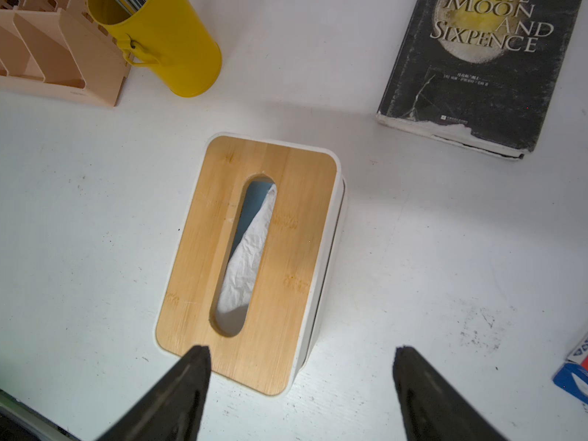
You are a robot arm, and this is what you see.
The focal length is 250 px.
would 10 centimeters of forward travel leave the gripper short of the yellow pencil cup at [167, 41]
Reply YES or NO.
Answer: YES.
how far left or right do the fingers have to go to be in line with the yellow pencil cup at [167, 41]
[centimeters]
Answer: 14.7 centimeters to the left.
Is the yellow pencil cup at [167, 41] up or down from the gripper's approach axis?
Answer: Up.
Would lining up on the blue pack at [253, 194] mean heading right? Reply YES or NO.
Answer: NO.
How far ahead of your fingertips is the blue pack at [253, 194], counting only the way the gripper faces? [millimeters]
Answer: About 133 millimeters.
